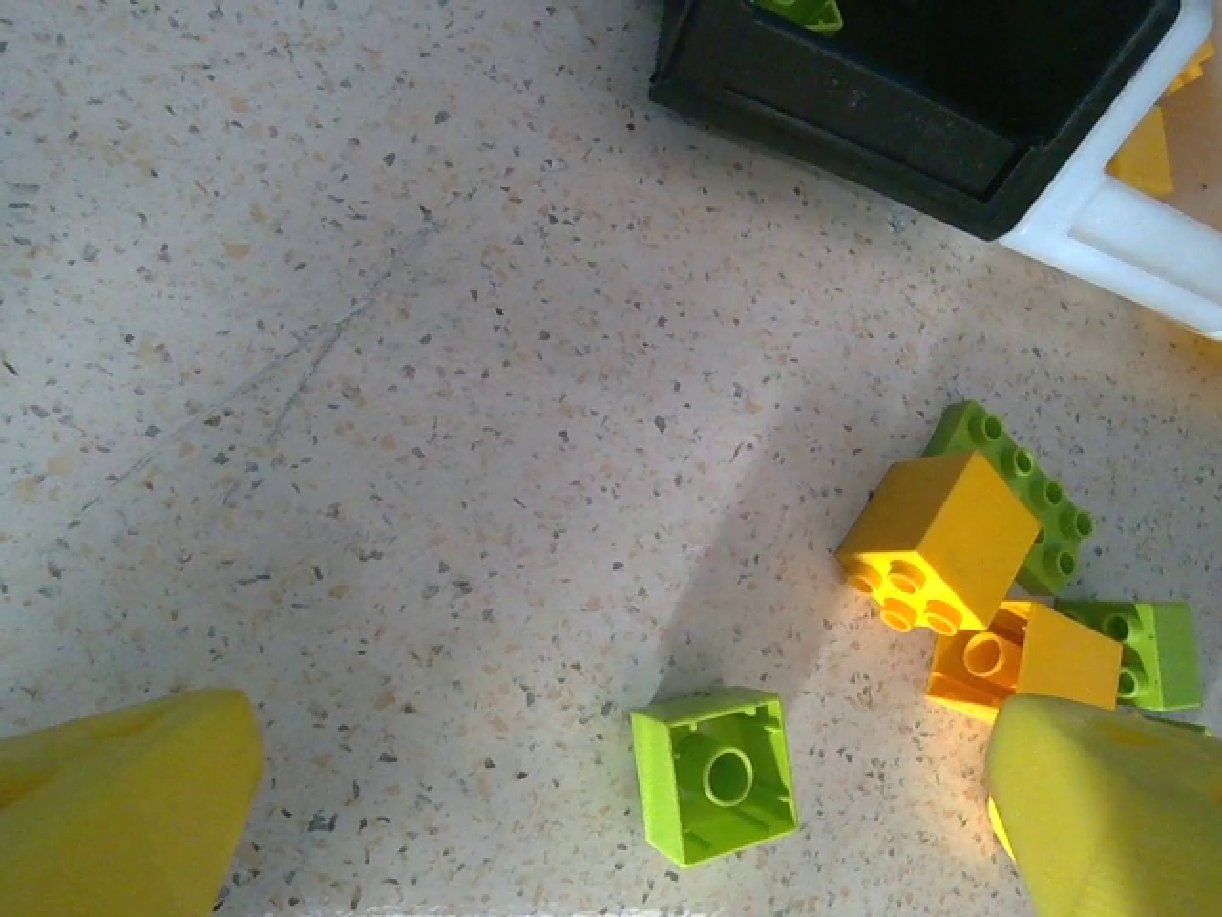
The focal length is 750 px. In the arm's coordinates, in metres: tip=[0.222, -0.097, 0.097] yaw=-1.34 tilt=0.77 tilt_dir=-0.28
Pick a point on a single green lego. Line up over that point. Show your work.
Single green lego: pixel (716, 774)
Going straight down, the gripper lands at: (462, 666)
Offset right in the picture ≈ 0.058 m
Offset up in the picture ≈ -0.025 m
Picture right, in the arm's axes = (cos(yaw), sin(yaw)) = (cos(-1.34), sin(-1.34)) = (0.229, -0.973)
Picture up, in the arm's axes = (-sin(yaw), cos(yaw)) = (0.973, 0.229)
Move = offset right × picture right + offset up × picture up = 0.058 × (0.229, -0.973) + (-0.025) × (0.973, 0.229) = (-0.011, -0.062) m
Target = tip + move = (0.222, -0.097) + (-0.011, -0.062) = (0.211, -0.159) m
Distance to move = √((-0.011)² + (-0.062)²) = 0.063 m
Already lined up (within 0.02 m)? 0.063 ≥ 0.02, so no
